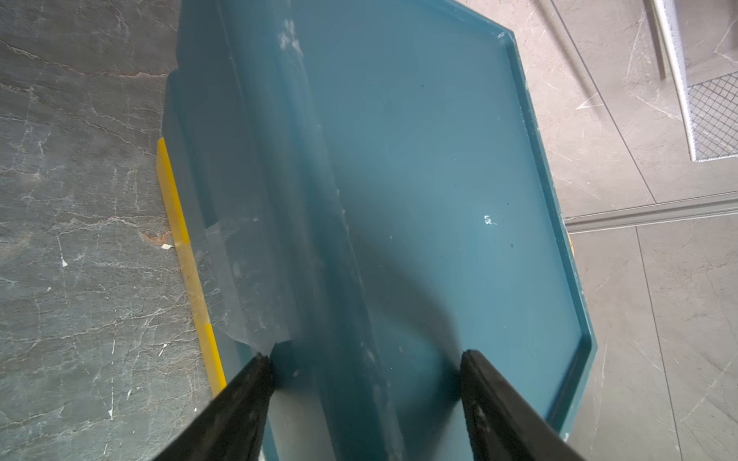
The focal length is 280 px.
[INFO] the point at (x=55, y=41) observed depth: 0.20 meters
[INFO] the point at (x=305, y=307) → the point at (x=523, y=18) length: 0.41 meters
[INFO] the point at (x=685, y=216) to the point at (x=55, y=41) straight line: 1.06 meters
